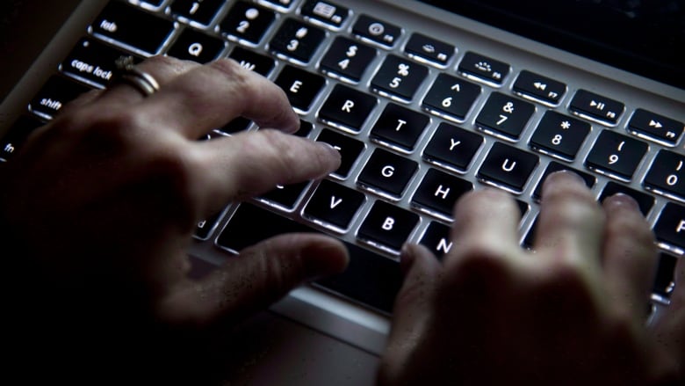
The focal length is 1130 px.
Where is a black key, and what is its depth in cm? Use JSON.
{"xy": [350, 283], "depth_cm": 32.3}
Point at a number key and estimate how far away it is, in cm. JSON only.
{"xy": [616, 155], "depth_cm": 33.8}
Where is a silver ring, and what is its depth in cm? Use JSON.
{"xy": [136, 76], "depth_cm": 32.7}
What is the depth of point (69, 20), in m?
0.365
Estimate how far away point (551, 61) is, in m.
0.359
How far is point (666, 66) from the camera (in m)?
0.352
